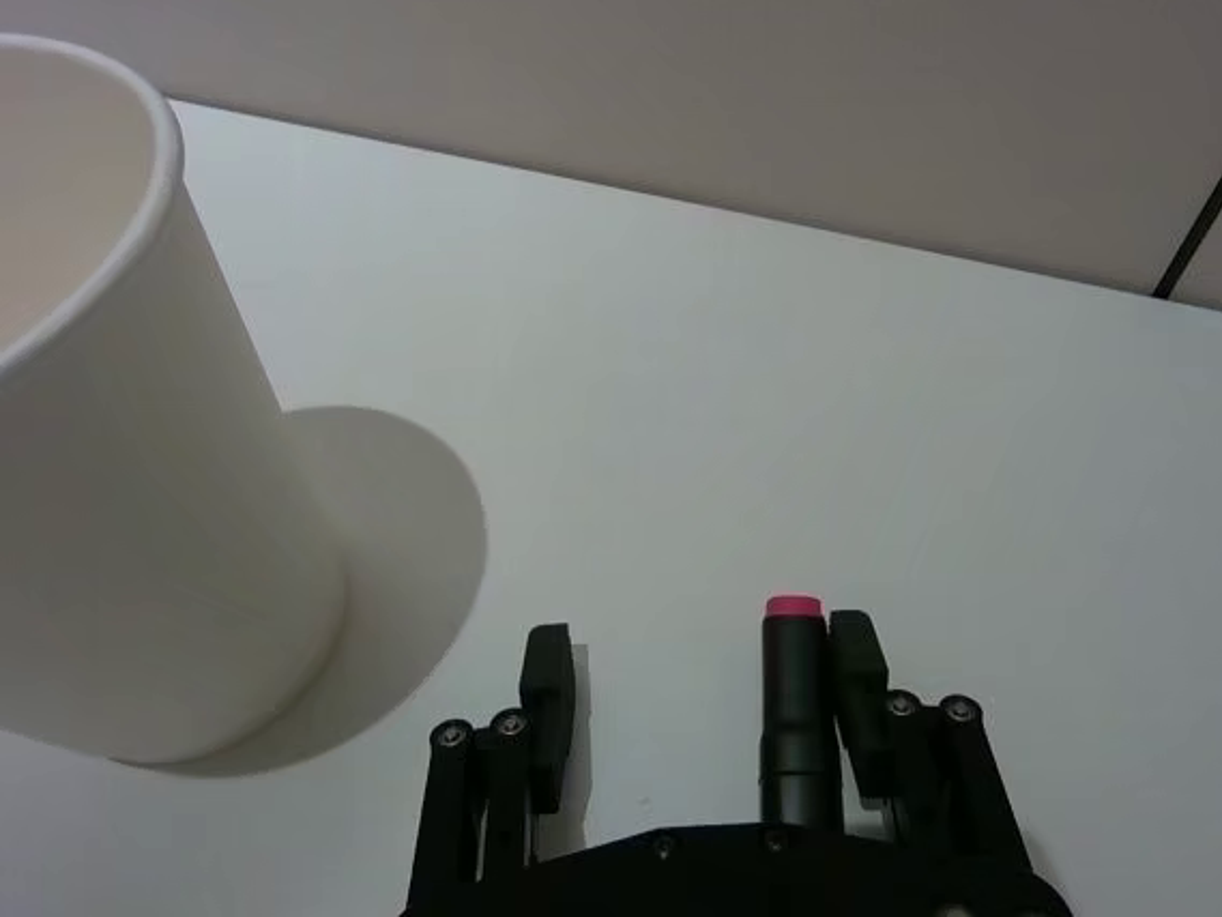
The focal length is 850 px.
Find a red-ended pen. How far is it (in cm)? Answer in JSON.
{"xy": [799, 757], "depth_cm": 13.9}
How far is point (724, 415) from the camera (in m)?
0.224
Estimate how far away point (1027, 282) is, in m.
0.246
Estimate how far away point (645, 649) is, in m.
0.187
